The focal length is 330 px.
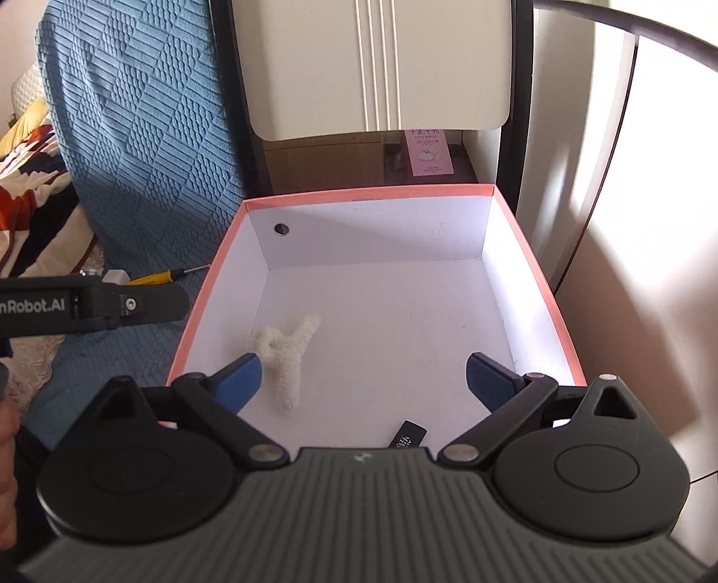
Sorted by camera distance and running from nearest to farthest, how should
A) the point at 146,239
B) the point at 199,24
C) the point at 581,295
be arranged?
the point at 199,24, the point at 581,295, the point at 146,239

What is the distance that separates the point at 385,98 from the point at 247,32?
17.3cm

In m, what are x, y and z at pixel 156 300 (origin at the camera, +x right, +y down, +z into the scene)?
(-0.099, 0.012, 0.137)

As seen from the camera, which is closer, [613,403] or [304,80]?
[613,403]

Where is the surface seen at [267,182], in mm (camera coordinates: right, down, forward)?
(-122, -117, 398)

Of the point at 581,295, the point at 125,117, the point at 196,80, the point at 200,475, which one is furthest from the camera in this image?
the point at 581,295

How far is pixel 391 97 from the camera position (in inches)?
12.90

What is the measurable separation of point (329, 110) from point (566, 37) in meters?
0.371

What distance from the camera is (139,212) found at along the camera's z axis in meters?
0.446

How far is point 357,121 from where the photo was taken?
1.136ft

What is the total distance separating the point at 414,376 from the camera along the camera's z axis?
1.106 ft

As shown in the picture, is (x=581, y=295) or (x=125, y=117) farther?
(x=581, y=295)

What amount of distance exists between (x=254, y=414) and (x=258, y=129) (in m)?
0.317

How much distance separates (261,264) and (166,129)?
0.230 m

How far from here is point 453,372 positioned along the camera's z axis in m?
0.334

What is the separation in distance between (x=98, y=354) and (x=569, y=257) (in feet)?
2.404

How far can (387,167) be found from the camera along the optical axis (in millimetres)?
1236

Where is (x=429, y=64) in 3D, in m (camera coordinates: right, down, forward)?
(0.069, -0.225, 0.300)

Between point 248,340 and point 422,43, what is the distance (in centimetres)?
38.6

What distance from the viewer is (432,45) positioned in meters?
0.285

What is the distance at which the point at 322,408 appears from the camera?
318 millimetres

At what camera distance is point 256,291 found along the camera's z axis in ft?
1.351
